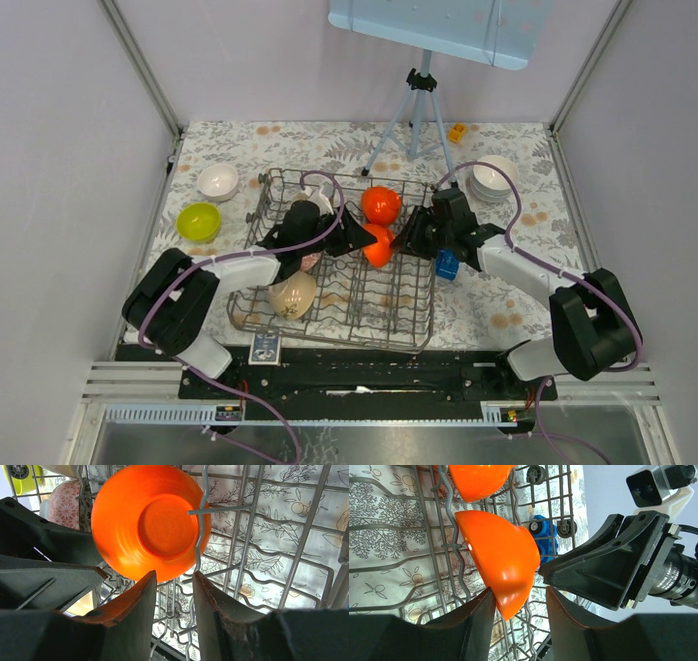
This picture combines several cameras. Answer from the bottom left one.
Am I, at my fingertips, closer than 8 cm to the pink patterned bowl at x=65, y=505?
No.
